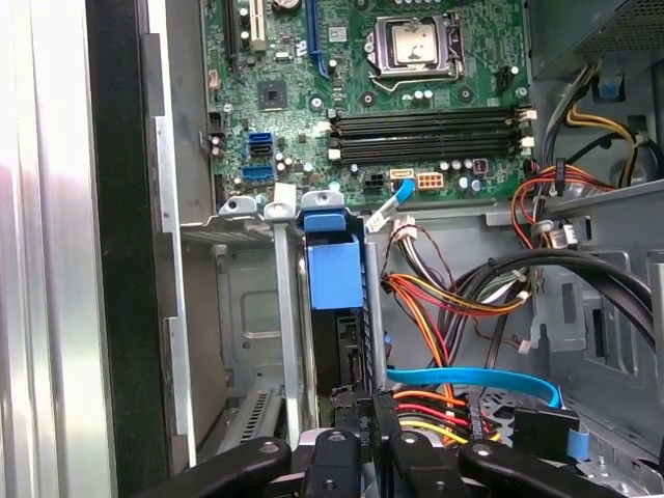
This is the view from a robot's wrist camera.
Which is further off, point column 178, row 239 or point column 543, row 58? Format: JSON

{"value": "point column 543, row 58"}

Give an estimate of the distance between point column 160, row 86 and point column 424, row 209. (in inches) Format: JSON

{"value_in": 8.6}

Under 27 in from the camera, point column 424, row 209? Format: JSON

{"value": true}

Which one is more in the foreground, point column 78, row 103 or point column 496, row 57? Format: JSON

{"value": "point column 78, row 103"}

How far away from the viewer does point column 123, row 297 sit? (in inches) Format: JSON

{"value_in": 5.9}

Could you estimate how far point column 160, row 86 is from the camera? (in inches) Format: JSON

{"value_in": 6.2}

